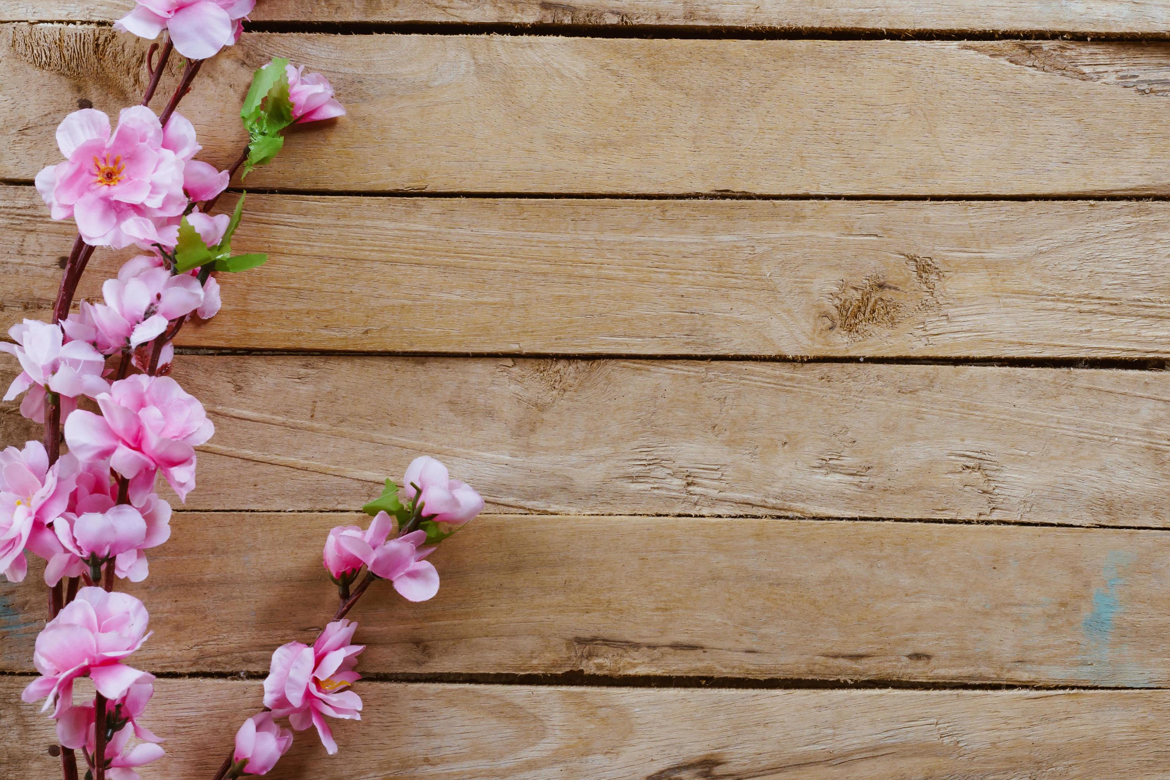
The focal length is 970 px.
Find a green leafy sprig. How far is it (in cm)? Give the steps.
Location: (267, 114)
Opposite edges: (246, 176), (276, 57)
Apparent size = sqrt((276 - 246)**2 + (176 - 57)**2) = 123 px
Physical size ~ 3.6 cm
Depth = focal length * physical size / apparent size = 970 * 3.6 / 123 = 28.4 cm
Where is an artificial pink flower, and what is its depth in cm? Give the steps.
Location: (119, 174)
Opposite edges: (48, 205), (198, 144)
Apparent size = sqrt((198 - 48)**2 + (205 - 144)**2) = 162 px
Physical size ~ 4.4 cm
Depth = focal length * physical size / apparent size = 970 * 4.4 / 162 = 26.3 cm
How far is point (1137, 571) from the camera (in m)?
0.30
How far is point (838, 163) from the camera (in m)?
0.30
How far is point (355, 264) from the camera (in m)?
0.30
